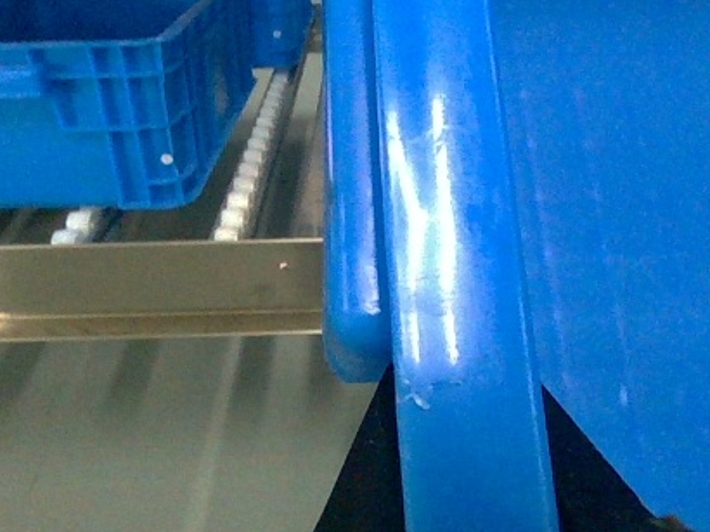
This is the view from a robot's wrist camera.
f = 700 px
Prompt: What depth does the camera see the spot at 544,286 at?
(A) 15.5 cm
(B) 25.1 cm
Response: B

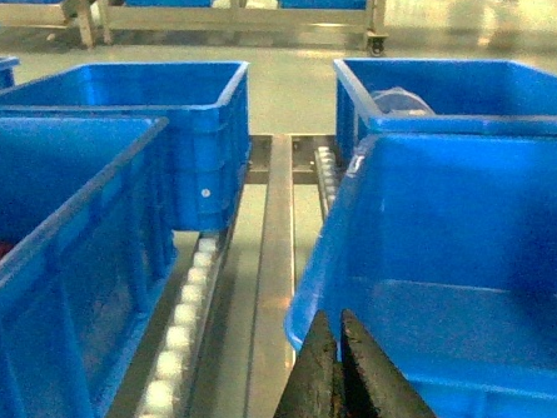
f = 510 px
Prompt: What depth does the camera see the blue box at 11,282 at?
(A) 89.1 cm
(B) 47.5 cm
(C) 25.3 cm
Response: C

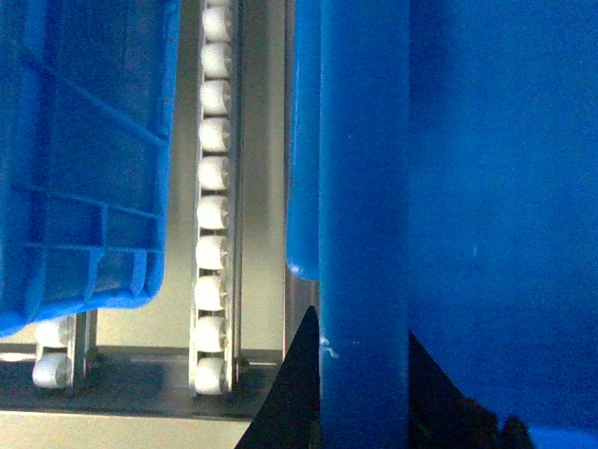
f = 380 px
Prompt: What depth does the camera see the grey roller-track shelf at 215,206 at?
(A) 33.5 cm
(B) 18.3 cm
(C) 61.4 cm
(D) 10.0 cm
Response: A

